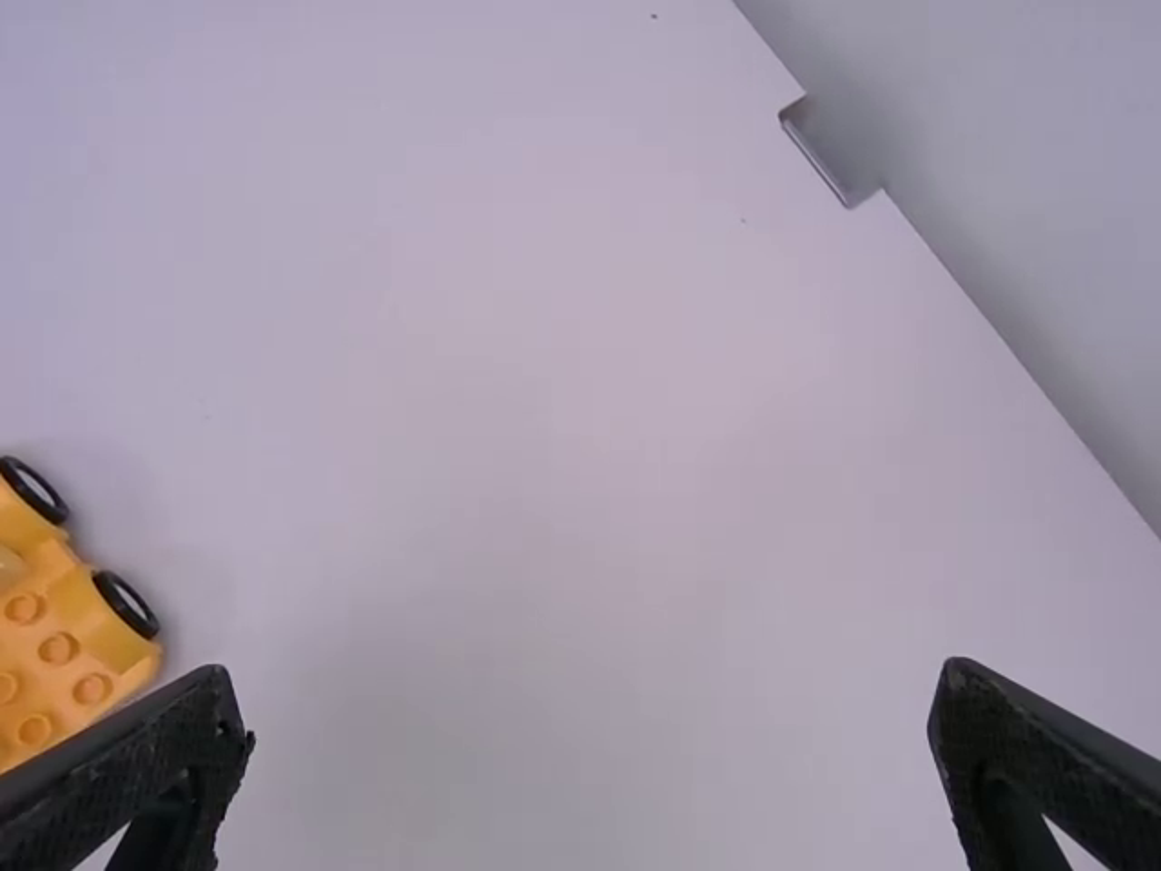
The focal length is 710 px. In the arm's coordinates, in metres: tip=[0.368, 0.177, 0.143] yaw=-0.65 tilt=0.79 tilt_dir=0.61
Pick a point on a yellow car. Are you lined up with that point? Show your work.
Yellow car: pixel (78, 630)
Spot straight below the gripper: (447, 674)
Offset right in the picture ≈ -0.113 m
Offset up in the picture ≈ 0.013 m
Picture right, in the arm's axes = (cos(yaw), sin(yaw)) = (cos(-0.65), sin(-0.65)) = (0.796, -0.605)
Picture up, in the arm's axes = (-sin(yaw), cos(yaw)) = (0.605, 0.796)
Move = offset right × picture right + offset up × picture up = -0.113 × (0.796, -0.605) + 0.013 × (0.605, 0.796) = (-0.082, 0.079) m
Goal = tip + move = (0.368, 0.177) + (-0.082, 0.079) = (0.286, 0.256) m
Distance to move = √((-0.082)² + 0.079²) = 0.114 m
Lined up (within 0.02 m)? 0.114 ≥ 0.02, so no
